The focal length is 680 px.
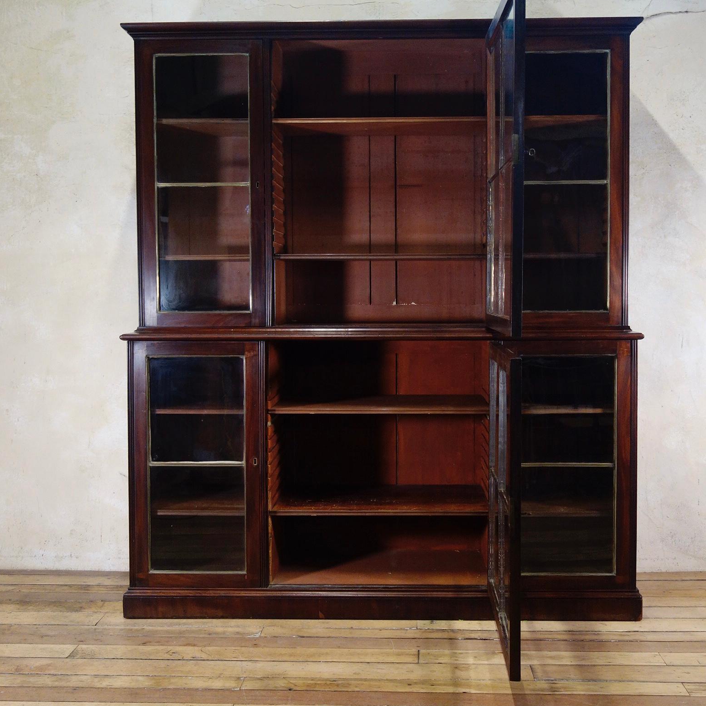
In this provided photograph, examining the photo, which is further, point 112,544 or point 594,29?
point 112,544

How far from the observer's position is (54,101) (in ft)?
10.2

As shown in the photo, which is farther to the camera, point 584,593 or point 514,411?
point 584,593

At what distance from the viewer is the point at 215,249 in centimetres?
270

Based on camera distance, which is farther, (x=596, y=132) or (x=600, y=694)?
(x=596, y=132)

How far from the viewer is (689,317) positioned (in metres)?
3.04

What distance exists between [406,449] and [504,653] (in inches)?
40.3

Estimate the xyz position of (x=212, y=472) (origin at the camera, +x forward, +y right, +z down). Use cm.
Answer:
(272, -56, 47)

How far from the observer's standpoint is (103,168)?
10.2 feet

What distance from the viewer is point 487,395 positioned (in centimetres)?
290

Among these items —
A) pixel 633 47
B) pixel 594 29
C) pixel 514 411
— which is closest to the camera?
pixel 514 411

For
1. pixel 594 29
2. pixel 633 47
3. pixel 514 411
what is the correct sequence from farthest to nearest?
pixel 633 47
pixel 594 29
pixel 514 411

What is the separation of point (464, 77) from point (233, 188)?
3.79 ft

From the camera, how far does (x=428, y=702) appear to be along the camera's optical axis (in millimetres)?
2159

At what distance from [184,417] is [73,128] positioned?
1.48 meters

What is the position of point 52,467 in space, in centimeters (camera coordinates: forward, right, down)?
(324, -141, 53)

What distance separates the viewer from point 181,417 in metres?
2.71

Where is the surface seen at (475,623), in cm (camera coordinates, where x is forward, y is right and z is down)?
(267, 48, 105)

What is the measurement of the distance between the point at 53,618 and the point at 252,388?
122 cm

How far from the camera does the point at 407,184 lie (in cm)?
301

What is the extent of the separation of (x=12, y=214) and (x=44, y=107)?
1.68ft

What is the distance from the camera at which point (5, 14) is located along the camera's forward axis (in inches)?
122

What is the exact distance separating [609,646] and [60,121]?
10.4 feet
